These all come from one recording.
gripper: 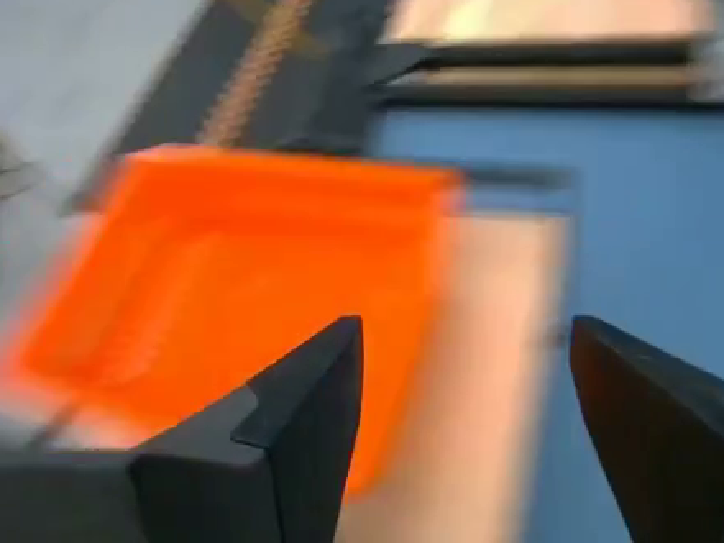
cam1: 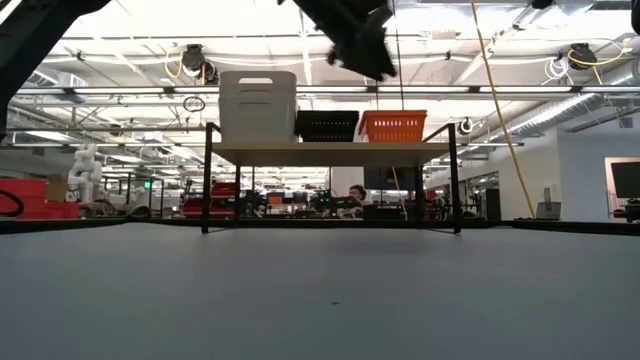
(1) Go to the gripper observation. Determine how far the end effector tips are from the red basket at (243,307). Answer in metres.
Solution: 0.178 m.
